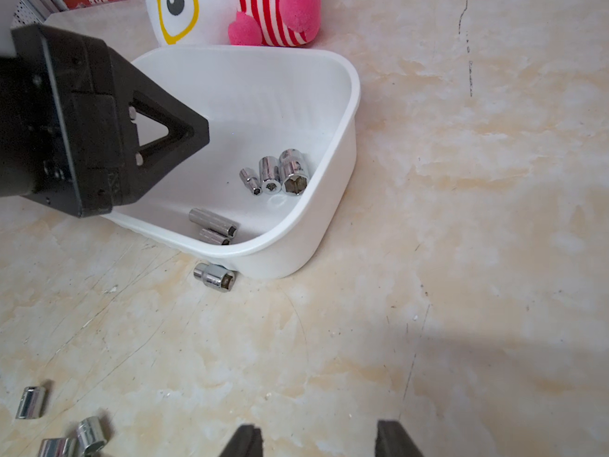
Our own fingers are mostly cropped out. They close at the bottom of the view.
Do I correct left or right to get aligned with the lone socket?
left
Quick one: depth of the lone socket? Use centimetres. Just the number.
23.6
